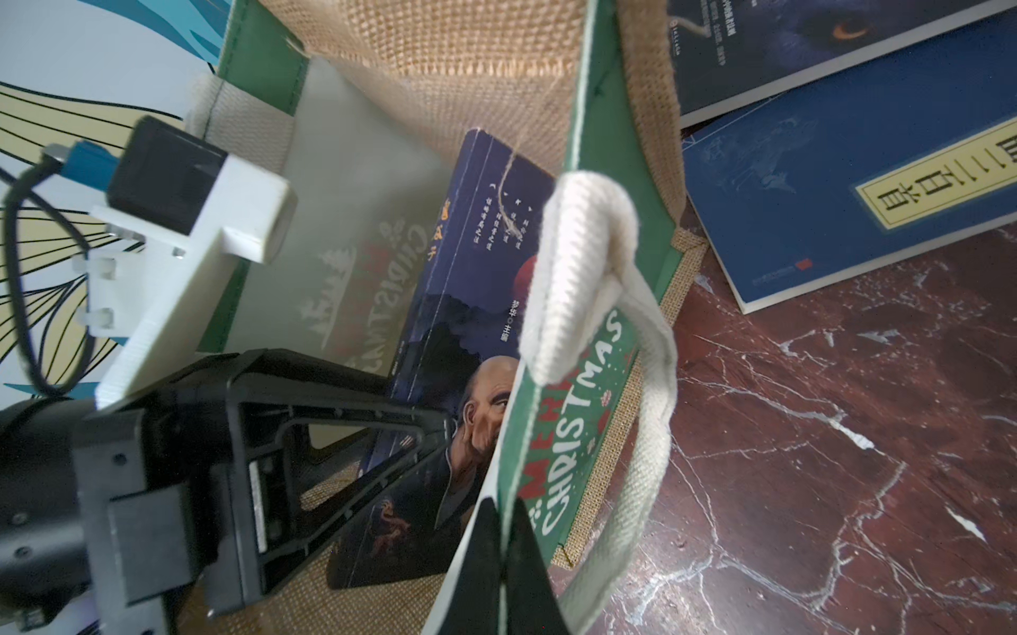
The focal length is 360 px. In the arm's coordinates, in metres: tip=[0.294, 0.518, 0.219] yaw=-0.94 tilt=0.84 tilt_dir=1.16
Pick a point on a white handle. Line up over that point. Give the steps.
White handle: at (582, 263)
Spot straight below the gripper: (636, 446)
Offset right in the image ≈ 0.034 m (as if seen from straight overhead; perspective puts the point's pixel left of the landing spot)
Offset up in the image ≈ 0.051 m
Image right, in the arm's axes = (cos(yaw), sin(yaw)) = (cos(-0.94), sin(-0.94)) = (0.590, -0.808)
Image up, in the arm's axes = (-sin(yaw), cos(yaw)) = (0.808, 0.590)
Move = offset right × image right + offset up × image up = 0.034 × (0.590, -0.808) + 0.051 × (0.808, 0.590) = (0.061, 0.003) m
New position = tip + move = (0.294, 0.518) + (0.061, 0.003) = (0.355, 0.521) m
Length of the move = √(0.061² + 0.003²) = 0.061 m
Already lined up (within 0.02 m)? 0.061 ≥ 0.02, so no
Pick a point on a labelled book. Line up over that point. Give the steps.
Labelled book: at (857, 193)
Spot straight below the gripper: (636, 446)
Offset right in the image ≈ 0.140 m
Offset up in the image ≈ 0.142 m
Image right, in the arm's axes = (cos(yaw), sin(yaw)) = (cos(-0.94), sin(-0.94)) = (0.590, -0.808)
Image up, in the arm's axes = (-sin(yaw), cos(yaw)) = (0.808, 0.590)
Move = offset right × image right + offset up × image up = 0.140 × (0.590, -0.808) + 0.142 × (0.808, 0.590) = (0.197, -0.029) m
New position = tip + move = (0.294, 0.518) + (0.197, -0.029) = (0.491, 0.489) m
Length of the move = √(0.197² + (-0.029)²) = 0.199 m
Already lined up (within 0.02 m)? 0.199 ≥ 0.02, so no
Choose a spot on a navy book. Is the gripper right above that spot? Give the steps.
Navy book: at (474, 308)
Spot straight below the gripper: (636, 446)
Offset right in the image ≈ -0.041 m
Offset up in the image ≈ 0.068 m
Image right, in the arm's axes = (cos(yaw), sin(yaw)) = (cos(-0.94), sin(-0.94)) = (0.590, -0.808)
Image up, in the arm's axes = (-sin(yaw), cos(yaw)) = (0.808, 0.590)
Move = offset right × image right + offset up × image up = -0.041 × (0.590, -0.808) + 0.068 × (0.808, 0.590) = (0.031, 0.073) m
New position = tip + move = (0.294, 0.518) + (0.031, 0.073) = (0.325, 0.591) m
Length of the move = √(0.031² + 0.073²) = 0.079 m
Lined up (within 0.02 m)? 0.079 ≥ 0.02, so no
